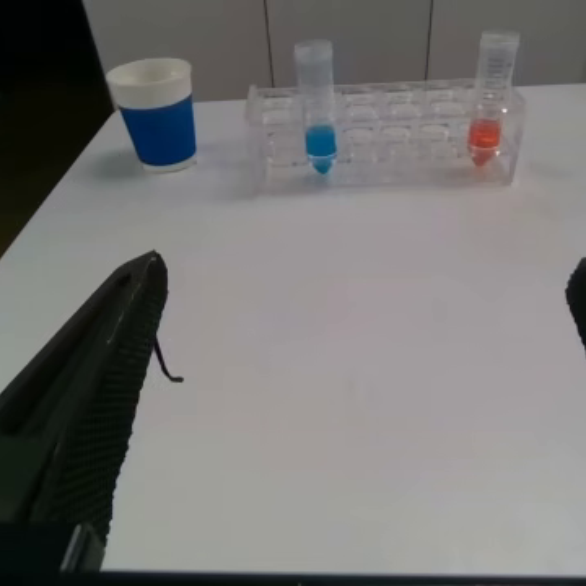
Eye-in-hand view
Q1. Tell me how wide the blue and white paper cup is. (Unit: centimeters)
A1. Probably around 6.2 cm.

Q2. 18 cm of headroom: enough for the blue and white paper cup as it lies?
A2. Yes.

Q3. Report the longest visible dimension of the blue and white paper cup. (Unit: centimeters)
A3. 10.7 cm, roughly.

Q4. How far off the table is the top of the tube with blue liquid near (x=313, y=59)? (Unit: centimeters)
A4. It reaches 11.6 cm.

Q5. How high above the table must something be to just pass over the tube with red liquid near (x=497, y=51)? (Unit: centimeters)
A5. It reaches 12.0 cm.

